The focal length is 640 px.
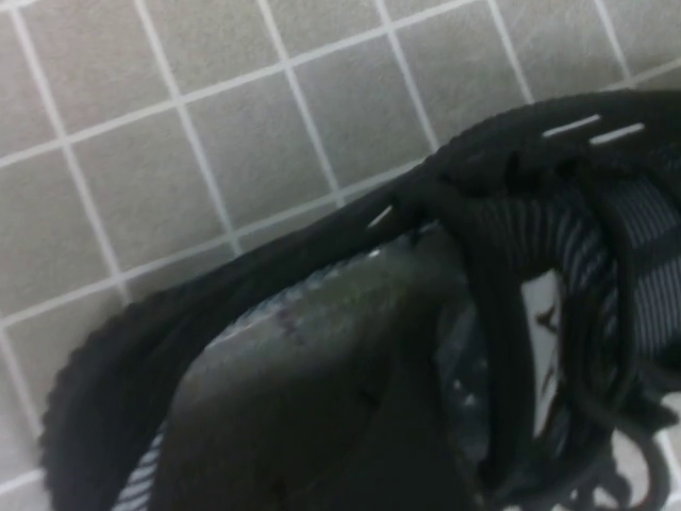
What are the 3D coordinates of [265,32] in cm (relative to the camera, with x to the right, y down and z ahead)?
(-2.2, -7.7, 21.5)

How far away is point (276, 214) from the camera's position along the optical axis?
21.1 cm

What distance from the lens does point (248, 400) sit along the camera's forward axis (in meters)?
0.200

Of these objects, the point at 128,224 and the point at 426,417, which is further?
the point at 128,224

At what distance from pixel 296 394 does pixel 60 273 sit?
8.2cm

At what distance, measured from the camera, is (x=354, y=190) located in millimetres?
216

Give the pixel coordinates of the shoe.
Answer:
[500,309]

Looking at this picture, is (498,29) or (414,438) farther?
(498,29)

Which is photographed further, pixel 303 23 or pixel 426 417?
pixel 303 23

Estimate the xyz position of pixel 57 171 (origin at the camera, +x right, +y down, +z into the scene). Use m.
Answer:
(-0.086, -0.028, 0.202)

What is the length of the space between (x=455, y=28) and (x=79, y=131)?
5.17 inches

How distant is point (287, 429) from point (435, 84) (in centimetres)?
12.6

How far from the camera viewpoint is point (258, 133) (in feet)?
0.697

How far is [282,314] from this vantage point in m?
0.202

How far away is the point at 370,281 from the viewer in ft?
0.667

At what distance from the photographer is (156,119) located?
8.18 inches

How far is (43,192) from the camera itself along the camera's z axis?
0.201m

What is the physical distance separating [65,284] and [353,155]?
3.98 inches
